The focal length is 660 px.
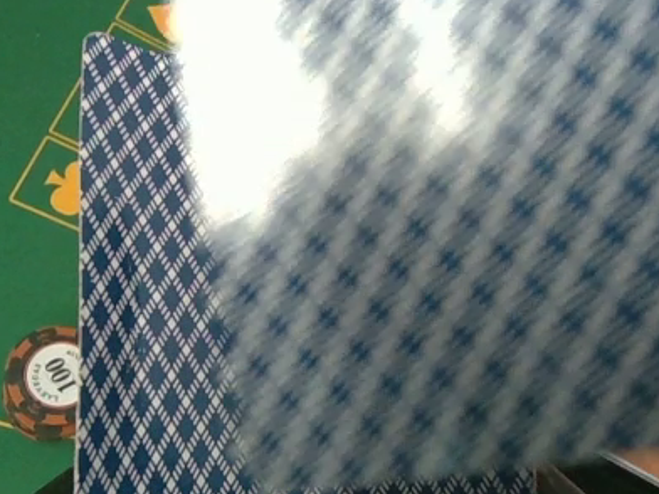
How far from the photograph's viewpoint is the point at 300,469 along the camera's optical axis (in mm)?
53

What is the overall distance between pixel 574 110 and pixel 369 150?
0.049 feet

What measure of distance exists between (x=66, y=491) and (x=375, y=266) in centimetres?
4.4

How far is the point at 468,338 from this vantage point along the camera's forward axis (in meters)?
0.048

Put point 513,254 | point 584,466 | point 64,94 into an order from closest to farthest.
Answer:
1. point 513,254
2. point 64,94
3. point 584,466

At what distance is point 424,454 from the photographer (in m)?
0.049

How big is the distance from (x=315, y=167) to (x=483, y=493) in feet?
0.146

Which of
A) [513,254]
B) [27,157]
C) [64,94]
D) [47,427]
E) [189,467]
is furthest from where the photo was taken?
[64,94]

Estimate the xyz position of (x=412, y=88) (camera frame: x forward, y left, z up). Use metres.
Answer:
(0.049, -0.006, 0.012)

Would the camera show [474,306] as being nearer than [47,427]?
Yes

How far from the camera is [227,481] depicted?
70mm

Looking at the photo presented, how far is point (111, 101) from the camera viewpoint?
0.254ft

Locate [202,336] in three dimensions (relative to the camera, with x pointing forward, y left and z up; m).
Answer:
(0.073, 0.014, -0.010)

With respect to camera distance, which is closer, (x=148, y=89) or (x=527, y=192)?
(x=527, y=192)

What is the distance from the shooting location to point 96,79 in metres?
0.078

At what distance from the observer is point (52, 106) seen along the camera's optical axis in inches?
13.76

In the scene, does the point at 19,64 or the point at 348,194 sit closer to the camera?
the point at 348,194

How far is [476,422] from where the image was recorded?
4.8 cm

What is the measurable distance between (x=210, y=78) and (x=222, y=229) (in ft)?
0.041

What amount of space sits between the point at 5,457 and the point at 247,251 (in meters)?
0.275

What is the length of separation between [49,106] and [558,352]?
35.5cm

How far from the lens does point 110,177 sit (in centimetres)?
7.5

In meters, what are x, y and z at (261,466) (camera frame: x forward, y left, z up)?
(0.054, 0.006, -0.018)
